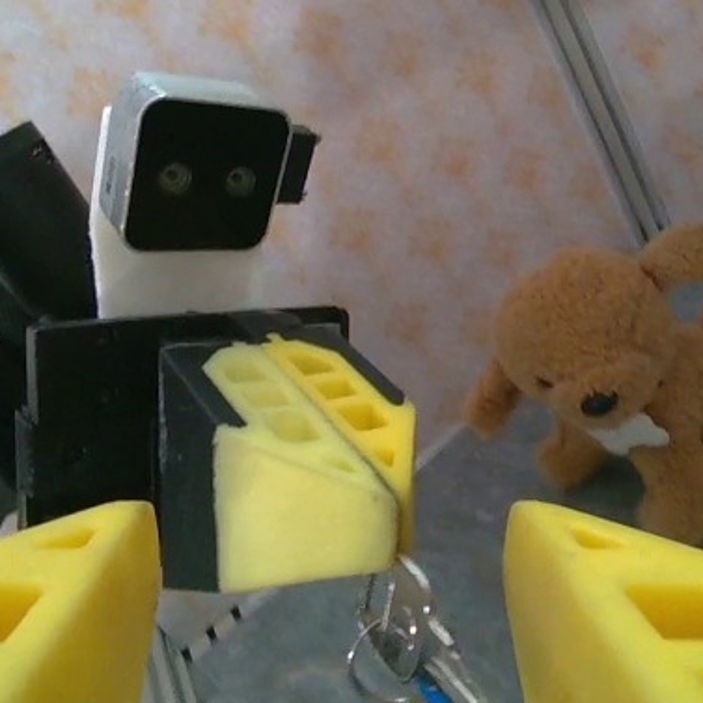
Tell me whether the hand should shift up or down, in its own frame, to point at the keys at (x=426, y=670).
down
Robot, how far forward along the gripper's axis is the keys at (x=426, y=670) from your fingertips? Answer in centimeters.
2.2
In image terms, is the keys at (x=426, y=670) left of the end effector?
nope
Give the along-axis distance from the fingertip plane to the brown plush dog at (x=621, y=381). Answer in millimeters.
304
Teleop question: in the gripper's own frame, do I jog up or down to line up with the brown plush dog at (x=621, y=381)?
down
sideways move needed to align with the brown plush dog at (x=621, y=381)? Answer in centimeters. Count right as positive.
18.0
